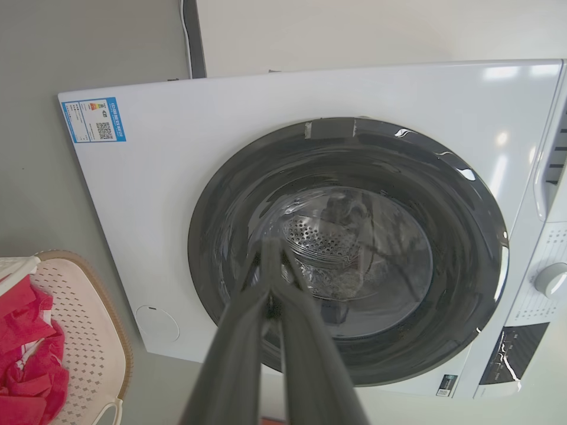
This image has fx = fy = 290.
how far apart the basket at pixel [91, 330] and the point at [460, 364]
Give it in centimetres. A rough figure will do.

About 65 centimetres

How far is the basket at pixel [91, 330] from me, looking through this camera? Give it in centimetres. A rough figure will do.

About 43 centimetres

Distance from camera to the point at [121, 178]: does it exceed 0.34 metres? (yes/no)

Yes

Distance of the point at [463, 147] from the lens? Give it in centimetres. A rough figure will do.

About 37 centimetres

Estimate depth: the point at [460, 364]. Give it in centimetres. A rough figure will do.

About 53 centimetres

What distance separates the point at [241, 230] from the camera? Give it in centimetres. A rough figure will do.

About 45 centimetres

